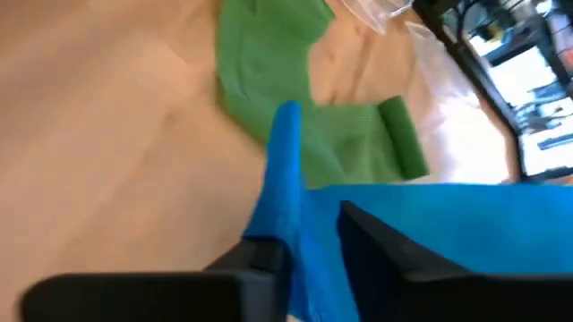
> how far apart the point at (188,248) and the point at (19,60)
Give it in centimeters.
roughly 14.1 centimeters
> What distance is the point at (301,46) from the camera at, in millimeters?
roughly 302 millimeters
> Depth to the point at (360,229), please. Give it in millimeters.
roughly 81 millimeters
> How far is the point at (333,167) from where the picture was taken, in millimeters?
roughly 255 millimeters
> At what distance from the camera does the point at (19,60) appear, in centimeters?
roughly 15.8 centimeters
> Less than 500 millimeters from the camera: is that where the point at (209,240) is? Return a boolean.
true
